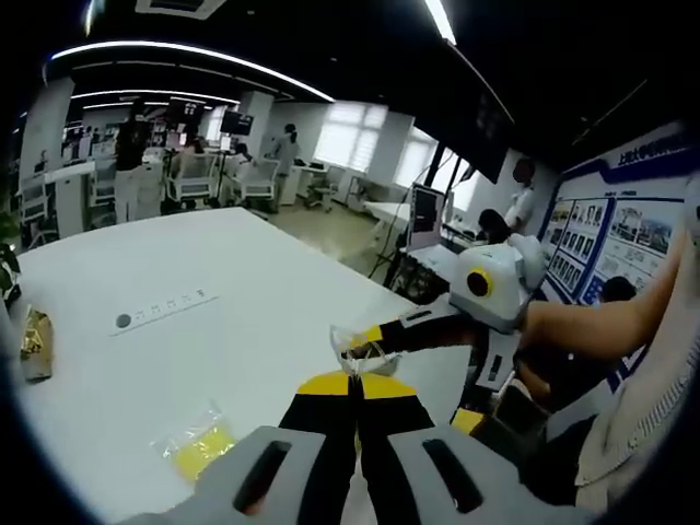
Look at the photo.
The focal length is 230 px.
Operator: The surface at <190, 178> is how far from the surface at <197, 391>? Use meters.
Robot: ~2.686m
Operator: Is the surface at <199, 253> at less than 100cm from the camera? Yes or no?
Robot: yes
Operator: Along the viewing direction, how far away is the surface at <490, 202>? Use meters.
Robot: It's 3.856m away.
